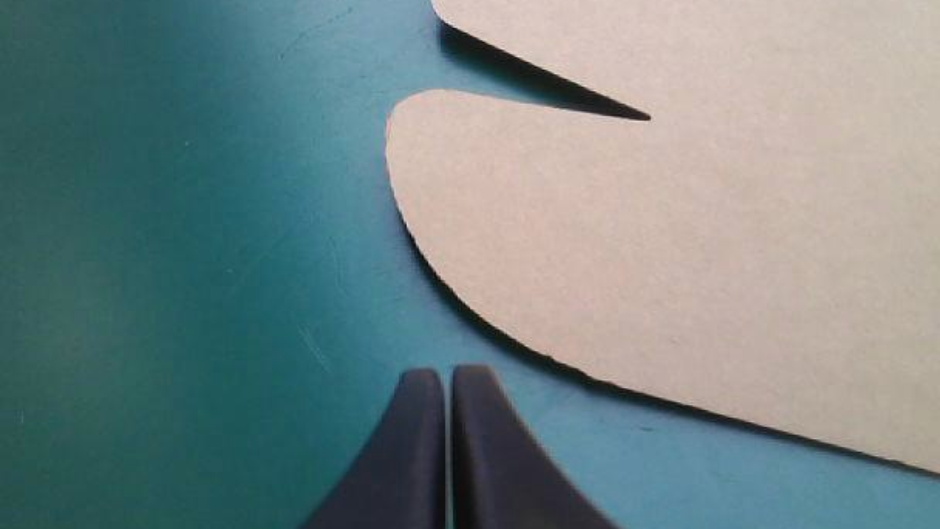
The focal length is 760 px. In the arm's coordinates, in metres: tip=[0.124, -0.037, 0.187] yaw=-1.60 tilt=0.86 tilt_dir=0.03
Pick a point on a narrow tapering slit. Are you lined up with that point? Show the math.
Narrow tapering slit: at (569, 90)
Where the gripper would land, going straight down: (477, 527)
Gap right in the image ≈ 0.043 m
Gap up in the image ≈ 0.158 m
Image right, in the arm's axes = (cos(yaw), sin(yaw)) = (cos(-1.60), sin(-1.60)) = (-0.029, -1.000)
Image up, in the arm's axes = (-sin(yaw), cos(yaw)) = (1.000, -0.029)
Move = gap right × image right + gap up × image up = 0.043 × (-0.029, -1.000) + 0.158 × (1.000, -0.029) = (0.157, -0.048) m
Goal = tip + move = (0.124, -0.037) + (0.157, -0.048) = (0.281, -0.085) m
Distance to move = √(0.157² + (-0.048)²) = 0.164 m
Lined up (within 0.02 m)? 0.164 ≥ 0.02, so no
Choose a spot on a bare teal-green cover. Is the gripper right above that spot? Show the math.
Bare teal-green cover: at (138, 279)
Where the gripper would land, going straight down: (477, 527)
Gap right in the image ≈ -0.120 m
Gap up in the image ≈ 0.089 m
Image right, in the arm's axes = (cos(yaw), sin(yaw)) = (cos(-1.60), sin(-1.60)) = (-0.029, -1.000)
Image up, in the arm's axes = (-sin(yaw), cos(yaw)) = (1.000, -0.029)
Move = gap right × image right + gap up × image up = -0.120 × (-0.029, -1.000) + 0.089 × (1.000, -0.029) = (0.092, 0.117) m
Goal = tip + move = (0.124, -0.037) + (0.092, 0.117) = (0.216, 0.080) m
Distance to move = √(0.092² + 0.117²) = 0.149 m
Lined up (within 0.02 m)? 0.149 ≥ 0.02, so no
